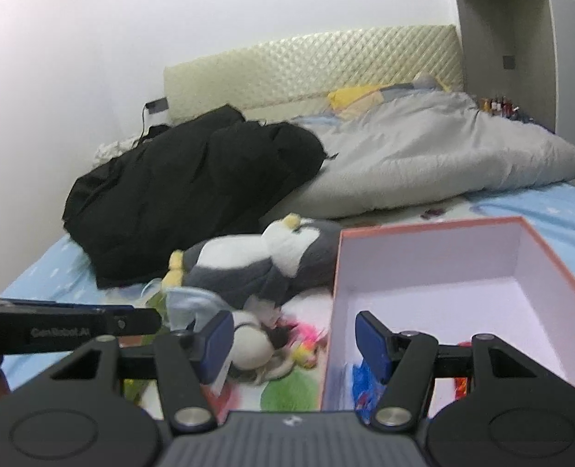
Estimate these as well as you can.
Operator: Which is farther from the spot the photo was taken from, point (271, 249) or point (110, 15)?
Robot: Point (110, 15).
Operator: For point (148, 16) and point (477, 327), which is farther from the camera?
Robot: Point (148, 16).
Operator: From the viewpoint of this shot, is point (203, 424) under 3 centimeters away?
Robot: No.
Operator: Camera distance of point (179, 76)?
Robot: About 196.2 centimeters.
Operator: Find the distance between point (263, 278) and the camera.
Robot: About 55.0 centimeters.
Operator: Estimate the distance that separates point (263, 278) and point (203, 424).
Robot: About 49.7 centimeters.
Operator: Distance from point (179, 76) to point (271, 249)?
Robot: About 185.5 centimeters.
